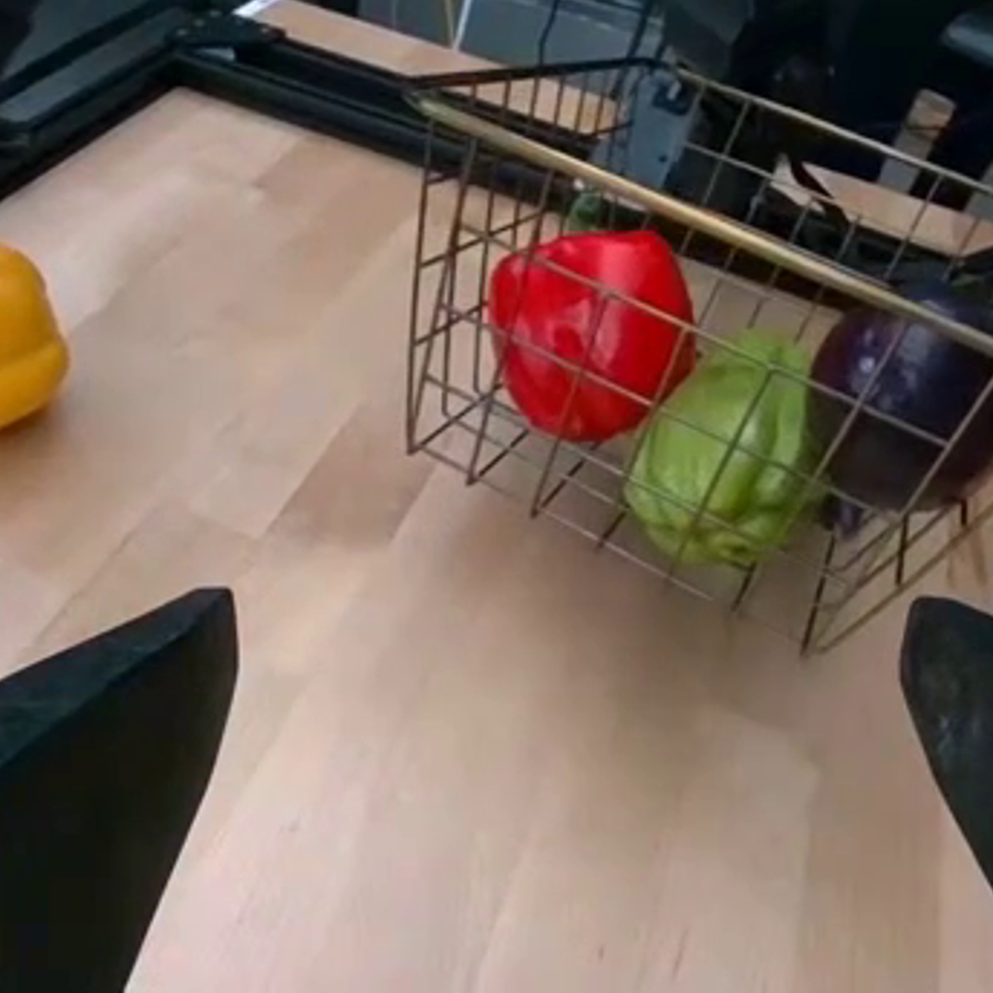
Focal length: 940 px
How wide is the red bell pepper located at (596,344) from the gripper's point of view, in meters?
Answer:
~0.072m
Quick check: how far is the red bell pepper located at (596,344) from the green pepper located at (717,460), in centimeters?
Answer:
~6.0cm
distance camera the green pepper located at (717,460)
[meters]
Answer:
~0.336m
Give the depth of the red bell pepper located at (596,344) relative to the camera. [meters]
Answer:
~0.335m
